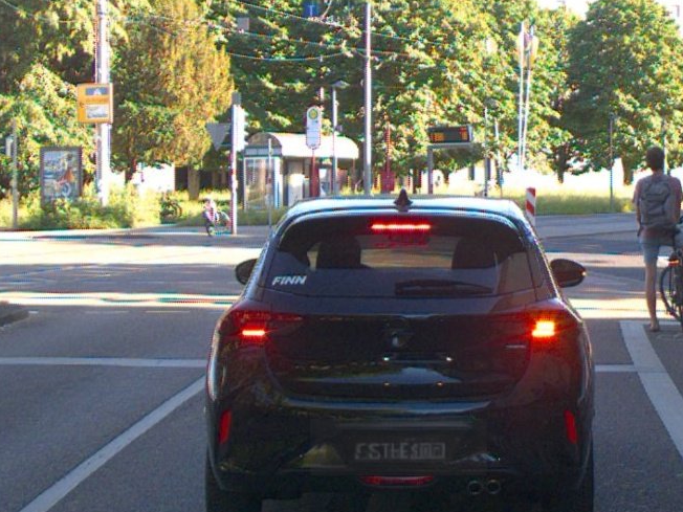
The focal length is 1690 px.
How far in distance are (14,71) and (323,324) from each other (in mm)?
55254

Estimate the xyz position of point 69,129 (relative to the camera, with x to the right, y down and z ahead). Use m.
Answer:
(-9.80, -4.39, 62.07)

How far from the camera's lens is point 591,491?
807 cm

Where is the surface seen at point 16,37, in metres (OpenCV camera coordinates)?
(-11.33, -7.30, 59.82)

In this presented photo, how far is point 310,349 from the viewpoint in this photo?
703 cm

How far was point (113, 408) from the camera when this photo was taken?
1173 cm

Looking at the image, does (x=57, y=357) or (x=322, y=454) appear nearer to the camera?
(x=322, y=454)

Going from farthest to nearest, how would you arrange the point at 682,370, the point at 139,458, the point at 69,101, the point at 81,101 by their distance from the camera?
the point at 69,101 → the point at 81,101 → the point at 682,370 → the point at 139,458

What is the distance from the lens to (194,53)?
210 feet

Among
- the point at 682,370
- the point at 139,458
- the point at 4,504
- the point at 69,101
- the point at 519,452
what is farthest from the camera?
the point at 69,101

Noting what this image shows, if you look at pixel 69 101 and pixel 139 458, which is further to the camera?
pixel 69 101

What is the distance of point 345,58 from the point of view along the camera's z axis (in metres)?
75.8

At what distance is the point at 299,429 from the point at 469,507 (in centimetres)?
94

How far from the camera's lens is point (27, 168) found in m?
60.0

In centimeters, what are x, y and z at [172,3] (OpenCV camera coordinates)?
(-642, -918, 6473)

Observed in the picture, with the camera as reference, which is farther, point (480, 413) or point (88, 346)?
point (88, 346)

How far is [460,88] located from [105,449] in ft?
225

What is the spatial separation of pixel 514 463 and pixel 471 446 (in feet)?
0.65

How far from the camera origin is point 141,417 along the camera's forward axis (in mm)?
11112

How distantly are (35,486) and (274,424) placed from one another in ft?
6.72

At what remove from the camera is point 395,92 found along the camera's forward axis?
76.4m

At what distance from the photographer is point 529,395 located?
699cm

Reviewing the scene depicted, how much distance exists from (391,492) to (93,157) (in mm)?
57646
